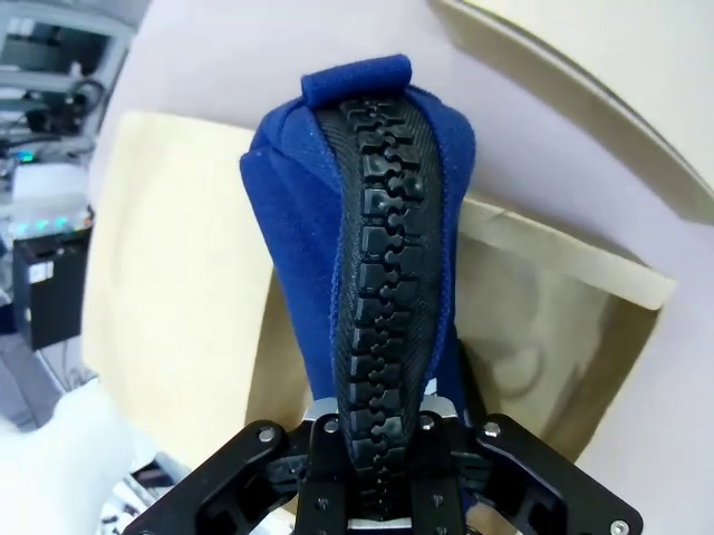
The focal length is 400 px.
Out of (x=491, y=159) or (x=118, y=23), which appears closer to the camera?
(x=491, y=159)

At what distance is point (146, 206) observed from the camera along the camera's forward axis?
240mm

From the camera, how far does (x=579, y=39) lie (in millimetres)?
124

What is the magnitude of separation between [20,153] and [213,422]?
6.127 feet

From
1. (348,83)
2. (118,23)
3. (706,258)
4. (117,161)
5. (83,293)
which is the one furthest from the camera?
(83,293)

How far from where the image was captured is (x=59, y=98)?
4.387ft

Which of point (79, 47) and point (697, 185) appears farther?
point (79, 47)

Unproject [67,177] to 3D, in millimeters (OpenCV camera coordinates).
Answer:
(-1381, -467, 1552)

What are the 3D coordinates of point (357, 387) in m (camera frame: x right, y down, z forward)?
(0.000, 0.025, 0.090)

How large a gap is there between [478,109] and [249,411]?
235 millimetres

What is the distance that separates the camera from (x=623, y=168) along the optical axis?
0.200 metres

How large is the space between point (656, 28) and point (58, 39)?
7.797 feet

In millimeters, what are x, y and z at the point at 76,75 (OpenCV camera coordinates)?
(-1200, -858, 1288)

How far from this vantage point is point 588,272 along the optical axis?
14.5cm

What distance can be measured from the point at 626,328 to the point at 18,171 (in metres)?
2.058

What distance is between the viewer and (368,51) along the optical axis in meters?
0.246

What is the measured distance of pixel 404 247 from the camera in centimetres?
8.2

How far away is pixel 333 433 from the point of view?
10.6 centimetres

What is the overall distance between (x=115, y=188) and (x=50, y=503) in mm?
269

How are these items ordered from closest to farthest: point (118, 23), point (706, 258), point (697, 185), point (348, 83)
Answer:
point (348, 83), point (697, 185), point (706, 258), point (118, 23)

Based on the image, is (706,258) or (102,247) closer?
(706,258)

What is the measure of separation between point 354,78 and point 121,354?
0.289m

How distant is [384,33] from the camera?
239 millimetres
